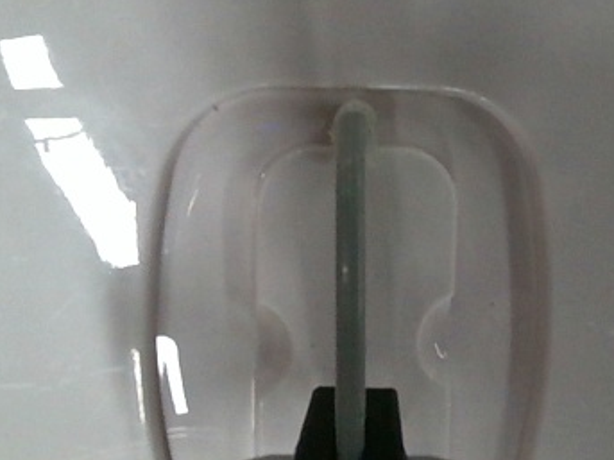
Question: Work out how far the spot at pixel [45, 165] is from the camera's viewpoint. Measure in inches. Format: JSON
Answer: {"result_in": 7.4}

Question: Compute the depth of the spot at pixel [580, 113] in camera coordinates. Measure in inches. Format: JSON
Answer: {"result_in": 7.2}

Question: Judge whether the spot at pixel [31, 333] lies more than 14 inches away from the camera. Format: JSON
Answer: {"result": false}

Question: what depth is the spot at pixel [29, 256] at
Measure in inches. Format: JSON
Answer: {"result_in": 7.5}

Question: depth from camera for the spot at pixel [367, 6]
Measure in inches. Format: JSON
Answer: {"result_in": 7.0}

